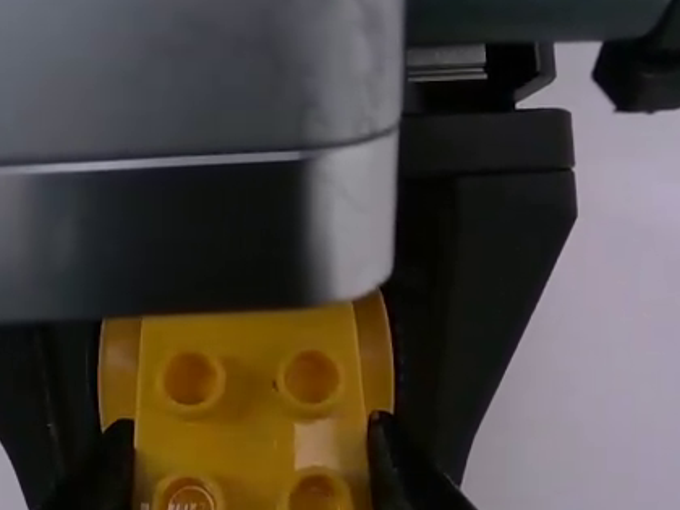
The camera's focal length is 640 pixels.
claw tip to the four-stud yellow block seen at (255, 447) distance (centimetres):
1.1
